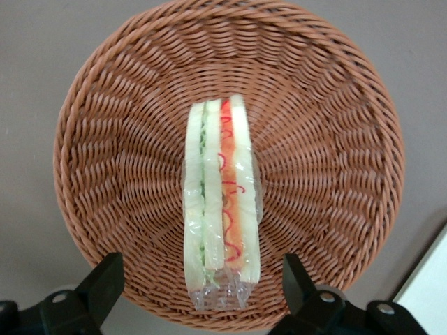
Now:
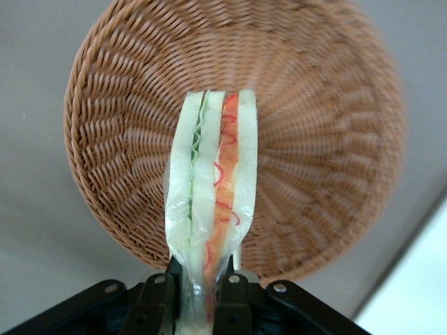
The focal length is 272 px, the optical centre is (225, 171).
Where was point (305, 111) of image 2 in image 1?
[303, 146]
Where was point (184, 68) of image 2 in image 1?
[186, 95]
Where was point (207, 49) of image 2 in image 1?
[211, 79]
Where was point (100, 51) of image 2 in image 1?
[103, 71]
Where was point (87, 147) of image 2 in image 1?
[77, 169]
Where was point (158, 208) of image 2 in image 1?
[146, 237]
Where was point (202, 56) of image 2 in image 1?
[206, 84]
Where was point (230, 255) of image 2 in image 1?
moved
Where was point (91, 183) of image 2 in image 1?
[76, 208]
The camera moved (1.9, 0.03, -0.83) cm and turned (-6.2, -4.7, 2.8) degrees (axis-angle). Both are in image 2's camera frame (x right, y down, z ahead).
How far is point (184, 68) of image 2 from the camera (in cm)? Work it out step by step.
In image 1: (186, 95)
Lens distortion: small
Corrected for the turn = (186, 95) rotated by (6.2, 4.7, -2.8) degrees = (203, 65)
Shift in x = 203 − 184 = 19 px
Pixels from centre = 203 − 225 = -22 px
Depth = (focal length × move right − pixels from centre × move ahead) / shift = (272 × 1.9 − (-22) × (-0.83)) / 19 = (516.8 − 18.26) / 19 = 498.54 / 19 = 26.2 cm
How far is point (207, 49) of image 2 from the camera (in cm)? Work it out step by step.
In image 1: (211, 79)
Lens distortion: small
Corrected for the turn = (211, 79) rotated by (6.2, 4.7, -2.8) degrees = (228, 45)
Shift in x = 228 − 207 = 21 px
Pixels from centre = 228 − 225 = 3 px
Depth = (focal length × move right − pixels from centre × move ahead) / shift = (272 × 1.9 − 3 × (-0.83)) / 21 = (516.8 − (-2.49)) / 21 = 519.29 / 21 = 24.7 cm
